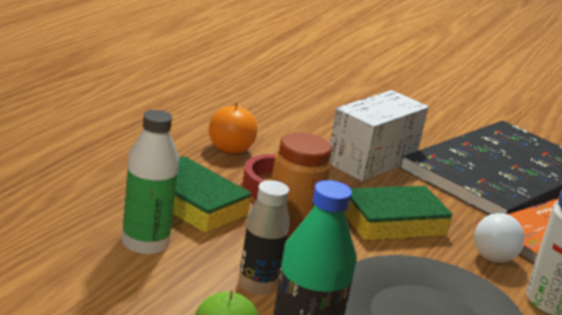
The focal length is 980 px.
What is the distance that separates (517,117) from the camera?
1580 mm

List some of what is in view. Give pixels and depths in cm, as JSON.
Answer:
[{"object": "ball", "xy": [499, 237], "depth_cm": 112.2}, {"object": "box", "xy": [376, 134], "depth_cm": 127.1}, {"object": "sponge", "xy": [207, 197], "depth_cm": 112.5}]

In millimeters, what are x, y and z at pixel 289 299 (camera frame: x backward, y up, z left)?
(-839, -122, -7)

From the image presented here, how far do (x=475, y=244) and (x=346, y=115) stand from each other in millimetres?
249

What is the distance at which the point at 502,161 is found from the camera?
53.98 inches

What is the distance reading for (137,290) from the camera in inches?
39.11

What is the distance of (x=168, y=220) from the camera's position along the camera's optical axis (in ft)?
3.460

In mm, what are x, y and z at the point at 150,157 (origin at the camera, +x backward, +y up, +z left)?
(-1011, 0, 134)

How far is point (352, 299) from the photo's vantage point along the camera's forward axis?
3.339 ft

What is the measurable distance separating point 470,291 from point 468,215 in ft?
0.654

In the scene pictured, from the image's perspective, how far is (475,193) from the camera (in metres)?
1.270

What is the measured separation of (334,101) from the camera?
60.23 inches

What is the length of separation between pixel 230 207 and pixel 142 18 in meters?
0.716

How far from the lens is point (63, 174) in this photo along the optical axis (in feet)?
3.900
